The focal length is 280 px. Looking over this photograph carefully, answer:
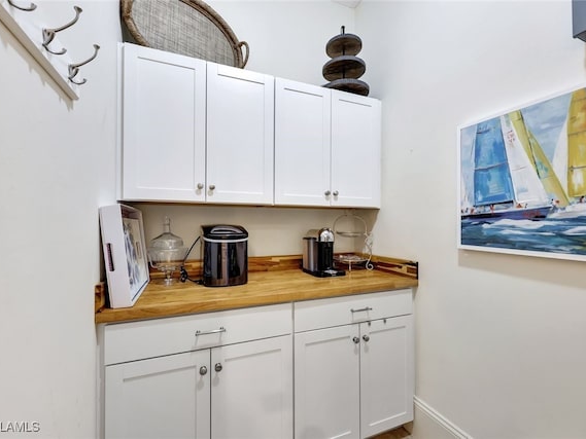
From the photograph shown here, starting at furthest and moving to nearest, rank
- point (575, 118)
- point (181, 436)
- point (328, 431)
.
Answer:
point (328, 431) > point (181, 436) > point (575, 118)

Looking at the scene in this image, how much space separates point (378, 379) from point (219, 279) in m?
1.04

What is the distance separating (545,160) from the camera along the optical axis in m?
1.07

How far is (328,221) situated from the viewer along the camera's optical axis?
7.11ft

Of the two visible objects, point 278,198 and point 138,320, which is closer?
point 138,320

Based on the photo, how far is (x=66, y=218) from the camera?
2.51ft

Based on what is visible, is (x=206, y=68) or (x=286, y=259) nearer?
(x=206, y=68)

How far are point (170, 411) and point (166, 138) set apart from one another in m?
1.20

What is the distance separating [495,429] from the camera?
128cm

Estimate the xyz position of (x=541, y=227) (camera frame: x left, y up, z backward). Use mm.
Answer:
(-963, -31, -1080)

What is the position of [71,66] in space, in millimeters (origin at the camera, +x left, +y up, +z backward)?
(575, 399, -745)

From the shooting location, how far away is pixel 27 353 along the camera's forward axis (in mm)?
572

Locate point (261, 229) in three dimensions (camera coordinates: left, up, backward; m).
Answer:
(0.22, -0.07, -1.94)

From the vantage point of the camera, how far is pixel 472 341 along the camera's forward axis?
1.37 m

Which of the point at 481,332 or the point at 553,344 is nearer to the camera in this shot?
the point at 553,344

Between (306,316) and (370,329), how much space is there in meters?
0.41

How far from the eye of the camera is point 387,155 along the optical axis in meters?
1.89

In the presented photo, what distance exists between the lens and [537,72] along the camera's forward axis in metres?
1.12

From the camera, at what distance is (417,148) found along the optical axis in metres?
1.67

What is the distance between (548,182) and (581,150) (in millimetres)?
137

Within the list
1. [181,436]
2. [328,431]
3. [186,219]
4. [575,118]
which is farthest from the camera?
[186,219]

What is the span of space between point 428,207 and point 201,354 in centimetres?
137

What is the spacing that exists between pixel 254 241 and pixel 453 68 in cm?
152
